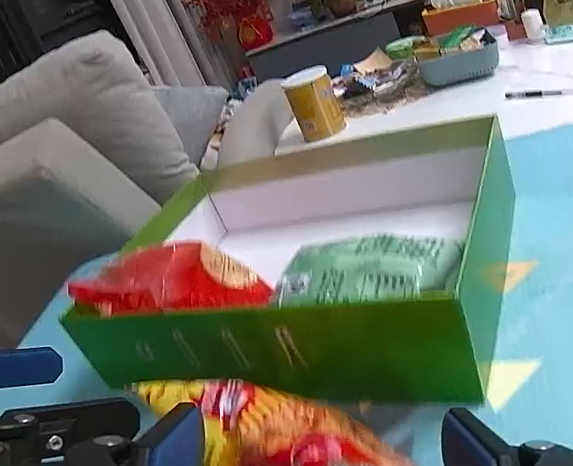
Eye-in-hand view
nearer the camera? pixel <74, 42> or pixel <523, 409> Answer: Pixel <523, 409> is nearer the lens.
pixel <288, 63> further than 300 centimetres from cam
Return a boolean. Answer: false
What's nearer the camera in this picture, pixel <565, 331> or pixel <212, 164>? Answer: pixel <565, 331>
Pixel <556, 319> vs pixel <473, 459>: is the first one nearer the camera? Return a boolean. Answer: false
